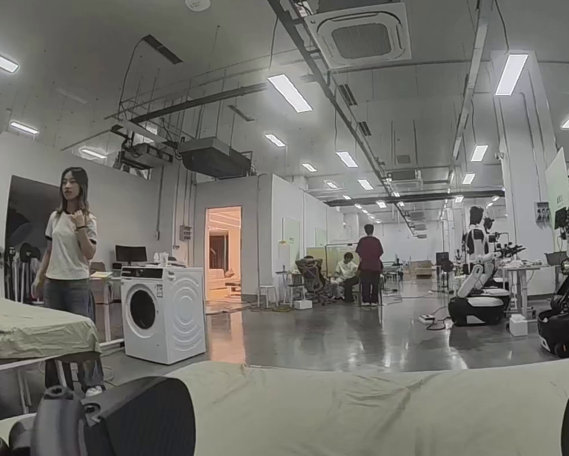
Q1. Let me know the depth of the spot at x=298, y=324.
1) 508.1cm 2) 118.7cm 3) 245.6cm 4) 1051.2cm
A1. 1) 508.1cm

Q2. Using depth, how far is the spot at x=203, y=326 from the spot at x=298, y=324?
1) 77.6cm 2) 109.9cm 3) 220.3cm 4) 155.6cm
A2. 3) 220.3cm

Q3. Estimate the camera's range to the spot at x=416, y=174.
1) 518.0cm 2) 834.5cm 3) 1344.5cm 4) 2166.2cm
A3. 2) 834.5cm

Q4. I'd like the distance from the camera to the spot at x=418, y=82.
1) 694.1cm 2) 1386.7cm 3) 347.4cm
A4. 1) 694.1cm

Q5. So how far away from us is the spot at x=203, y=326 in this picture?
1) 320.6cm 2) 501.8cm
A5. 1) 320.6cm

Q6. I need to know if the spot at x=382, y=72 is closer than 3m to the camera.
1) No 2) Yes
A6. 1) No

